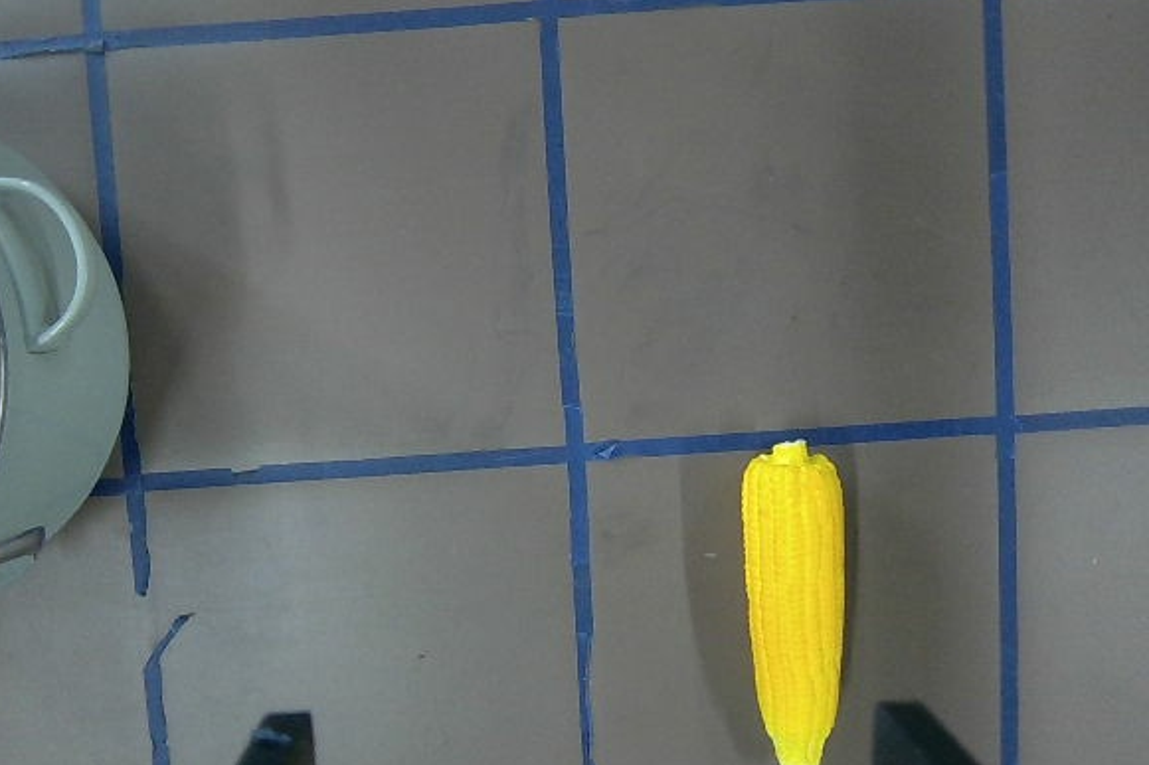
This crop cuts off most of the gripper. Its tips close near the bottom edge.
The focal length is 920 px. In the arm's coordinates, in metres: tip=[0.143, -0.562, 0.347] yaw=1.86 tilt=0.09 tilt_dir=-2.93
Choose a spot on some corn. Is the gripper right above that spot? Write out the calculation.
Corn: pixel (790, 495)
Spot straight below the gripper: (545, 492)
Error right in the picture: about 0.121 m
Error up in the picture: about 0.001 m
Picture right, in the arm's axes = (cos(yaw), sin(yaw)) = (cos(1.86), sin(1.86)) = (-0.285, 0.958)
Picture up, in the arm's axes = (-sin(yaw), cos(yaw)) = (-0.958, -0.285)
Move = error right * picture right + error up * picture up = 0.121 * (-0.285, 0.958) + 0.001 * (-0.958, -0.285) = (-0.035, 0.116) m
Goal = tip + move = (0.143, -0.562) + (-0.035, 0.116) = (0.108, -0.446) m
Distance to move = sqrt((-0.035)^2 + 0.116^2) = 0.121 m
Lined up (within 0.02 m)? 0.121 >= 0.02, so no
